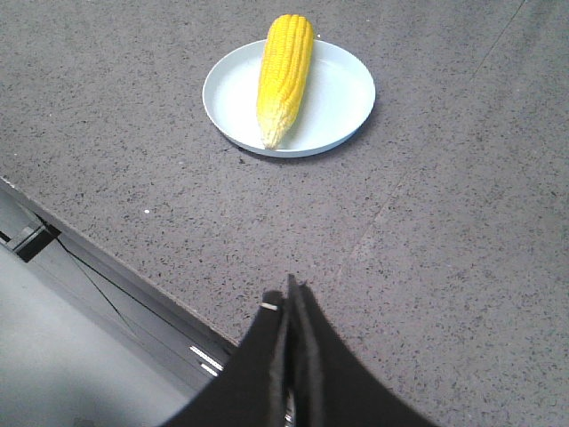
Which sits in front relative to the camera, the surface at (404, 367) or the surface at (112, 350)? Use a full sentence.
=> Between the surface at (112, 350) and the surface at (404, 367), the nearer to the camera turns out to be the surface at (404, 367).
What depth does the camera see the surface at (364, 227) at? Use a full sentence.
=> The camera sees the surface at (364, 227) at a depth of 38.8 cm.
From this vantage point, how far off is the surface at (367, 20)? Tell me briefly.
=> The depth of the surface at (367, 20) is 58.0 cm.
